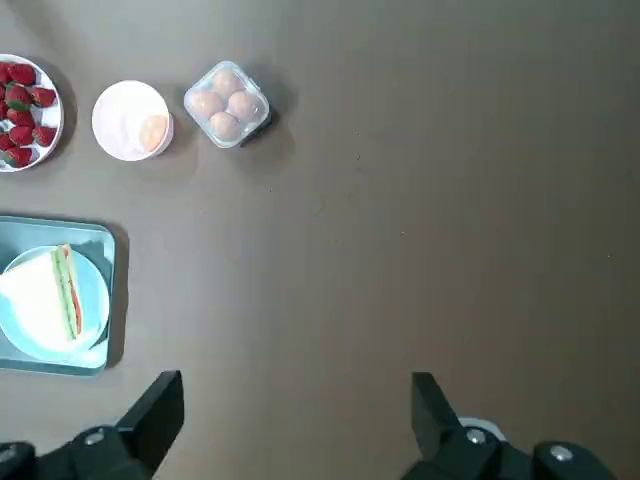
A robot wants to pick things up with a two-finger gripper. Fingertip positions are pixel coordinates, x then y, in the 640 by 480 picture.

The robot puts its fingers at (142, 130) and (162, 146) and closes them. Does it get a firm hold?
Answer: No

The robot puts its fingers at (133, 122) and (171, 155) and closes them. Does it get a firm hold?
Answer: Yes

